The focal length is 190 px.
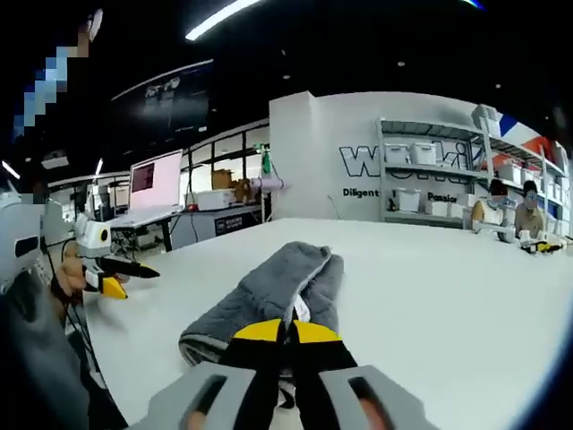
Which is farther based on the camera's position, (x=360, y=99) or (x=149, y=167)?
(x=360, y=99)

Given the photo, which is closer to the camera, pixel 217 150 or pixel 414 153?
pixel 414 153

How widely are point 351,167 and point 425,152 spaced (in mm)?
1150

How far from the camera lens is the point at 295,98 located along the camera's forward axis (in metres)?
2.391

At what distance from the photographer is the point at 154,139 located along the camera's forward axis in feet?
1.786

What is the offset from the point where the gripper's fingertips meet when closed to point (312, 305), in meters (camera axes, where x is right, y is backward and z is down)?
(0.018, -0.090, 0.034)

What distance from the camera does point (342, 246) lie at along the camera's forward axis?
1.923 feet

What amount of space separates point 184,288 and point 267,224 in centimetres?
73.4

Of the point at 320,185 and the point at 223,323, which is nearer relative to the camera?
the point at 223,323

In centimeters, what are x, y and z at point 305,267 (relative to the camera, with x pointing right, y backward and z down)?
(3.0, -30.6, 5.9)

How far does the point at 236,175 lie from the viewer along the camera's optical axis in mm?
4002

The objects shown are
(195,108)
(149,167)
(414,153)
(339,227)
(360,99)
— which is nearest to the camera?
(195,108)

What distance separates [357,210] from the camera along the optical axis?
2580 mm

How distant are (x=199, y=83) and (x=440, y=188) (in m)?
2.842

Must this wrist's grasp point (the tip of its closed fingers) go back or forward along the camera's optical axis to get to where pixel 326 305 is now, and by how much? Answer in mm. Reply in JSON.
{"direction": "forward", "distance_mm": 91}

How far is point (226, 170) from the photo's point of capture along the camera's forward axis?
2.762 meters

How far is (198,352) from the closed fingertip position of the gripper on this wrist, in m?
0.104

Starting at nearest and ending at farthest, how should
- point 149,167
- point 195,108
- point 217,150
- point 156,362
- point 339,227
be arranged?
point 156,362 → point 195,108 → point 149,167 → point 339,227 → point 217,150

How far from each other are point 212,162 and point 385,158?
396.0cm

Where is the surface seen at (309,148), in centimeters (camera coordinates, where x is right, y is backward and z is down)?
(31.0, -250.4, -118.8)

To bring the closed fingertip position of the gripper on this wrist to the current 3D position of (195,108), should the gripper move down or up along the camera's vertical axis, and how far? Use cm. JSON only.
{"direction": "up", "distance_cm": 51.0}

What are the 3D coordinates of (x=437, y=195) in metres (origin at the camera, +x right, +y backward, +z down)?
(2.076, -1.987, -0.498)

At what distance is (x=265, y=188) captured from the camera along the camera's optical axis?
238.2cm

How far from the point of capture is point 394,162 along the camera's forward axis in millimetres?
1785

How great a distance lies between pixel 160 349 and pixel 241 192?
109.98 inches

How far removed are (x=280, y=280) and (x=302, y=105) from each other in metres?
2.905

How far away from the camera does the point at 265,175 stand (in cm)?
244.7
